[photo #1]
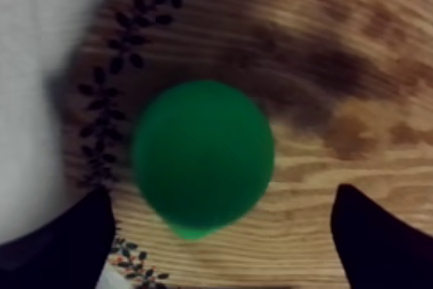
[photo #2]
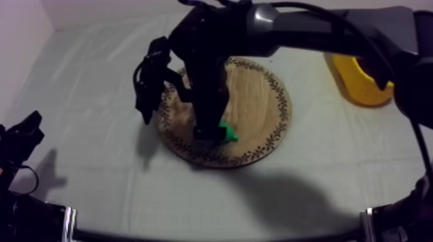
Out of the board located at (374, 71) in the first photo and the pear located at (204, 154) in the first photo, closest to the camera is the pear.
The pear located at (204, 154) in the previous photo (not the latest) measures 6cm across.
